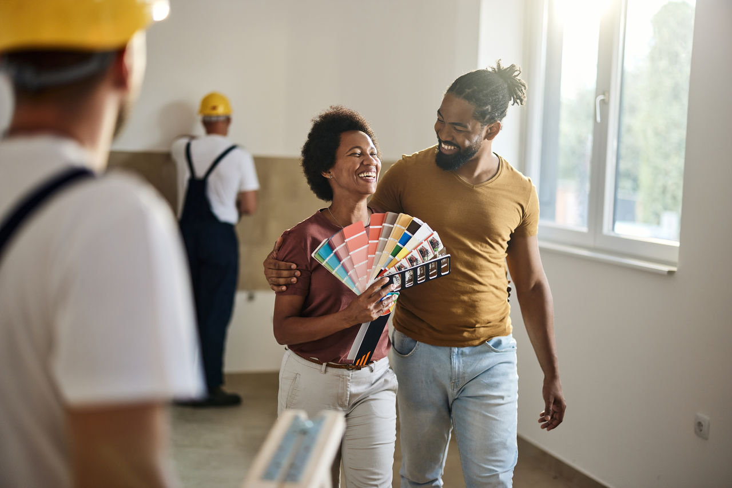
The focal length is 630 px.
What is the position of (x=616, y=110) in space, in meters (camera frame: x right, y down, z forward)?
(1.40, -0.75, 3.51)

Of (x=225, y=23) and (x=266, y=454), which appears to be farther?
(x=225, y=23)

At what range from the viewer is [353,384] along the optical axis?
206 centimetres

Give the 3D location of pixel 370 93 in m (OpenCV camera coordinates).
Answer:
(0.04, -1.25, 5.22)

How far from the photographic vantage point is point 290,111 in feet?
17.3

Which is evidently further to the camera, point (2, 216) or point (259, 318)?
point (259, 318)

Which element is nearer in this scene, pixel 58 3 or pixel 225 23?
pixel 58 3

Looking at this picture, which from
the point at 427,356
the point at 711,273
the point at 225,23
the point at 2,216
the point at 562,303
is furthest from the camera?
the point at 225,23

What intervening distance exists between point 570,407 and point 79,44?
336cm

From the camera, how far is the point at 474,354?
7.47 ft

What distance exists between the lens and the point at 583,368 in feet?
11.4

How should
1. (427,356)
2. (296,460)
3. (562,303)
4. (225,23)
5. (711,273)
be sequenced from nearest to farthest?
1. (296,460)
2. (427,356)
3. (711,273)
4. (562,303)
5. (225,23)

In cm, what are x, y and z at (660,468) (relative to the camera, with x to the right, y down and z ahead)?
(140, 107, 301)

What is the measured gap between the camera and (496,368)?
2.30 meters

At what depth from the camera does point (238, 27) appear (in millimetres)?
5160

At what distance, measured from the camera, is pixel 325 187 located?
2.37 metres

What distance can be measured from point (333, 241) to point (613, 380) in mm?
2054

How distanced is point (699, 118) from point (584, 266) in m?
1.02

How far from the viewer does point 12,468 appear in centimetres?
81

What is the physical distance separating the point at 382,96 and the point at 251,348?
2.39 meters

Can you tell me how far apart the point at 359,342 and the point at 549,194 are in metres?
2.48

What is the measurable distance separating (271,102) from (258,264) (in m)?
1.36

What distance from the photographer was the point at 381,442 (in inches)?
82.2
